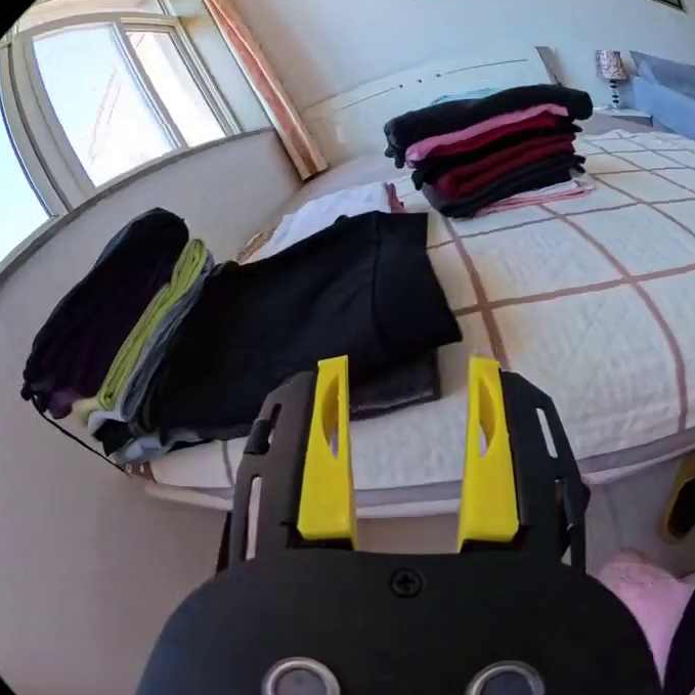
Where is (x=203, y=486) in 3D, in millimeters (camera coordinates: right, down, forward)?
(-176, 159, 296)

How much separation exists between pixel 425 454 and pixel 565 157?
51.2 centimetres

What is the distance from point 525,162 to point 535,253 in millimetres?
198

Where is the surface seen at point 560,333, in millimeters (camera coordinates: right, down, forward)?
(190, -15, 211)

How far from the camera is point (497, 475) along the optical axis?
2.54 inches

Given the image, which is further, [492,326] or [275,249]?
[275,249]

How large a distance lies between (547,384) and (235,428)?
11.79 inches

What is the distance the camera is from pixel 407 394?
0.767 ft

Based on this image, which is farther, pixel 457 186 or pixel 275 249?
pixel 275 249

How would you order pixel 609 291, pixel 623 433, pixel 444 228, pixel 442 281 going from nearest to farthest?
pixel 623 433
pixel 609 291
pixel 442 281
pixel 444 228

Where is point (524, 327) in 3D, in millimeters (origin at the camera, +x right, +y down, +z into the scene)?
(164, -21, 234)

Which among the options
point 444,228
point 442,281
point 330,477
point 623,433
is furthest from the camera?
point 444,228

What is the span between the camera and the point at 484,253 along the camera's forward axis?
13.47 inches

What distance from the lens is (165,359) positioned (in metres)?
0.381

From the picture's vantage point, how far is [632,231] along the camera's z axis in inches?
9.37

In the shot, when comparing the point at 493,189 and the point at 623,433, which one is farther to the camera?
the point at 493,189

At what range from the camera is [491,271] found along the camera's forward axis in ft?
1.014

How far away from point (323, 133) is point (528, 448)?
7.949 ft

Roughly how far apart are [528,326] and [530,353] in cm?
3.4

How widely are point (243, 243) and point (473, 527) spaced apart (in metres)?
1.431

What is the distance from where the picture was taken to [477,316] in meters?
0.269

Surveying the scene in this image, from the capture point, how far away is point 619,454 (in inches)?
5.69

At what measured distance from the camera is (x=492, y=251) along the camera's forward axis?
336 millimetres
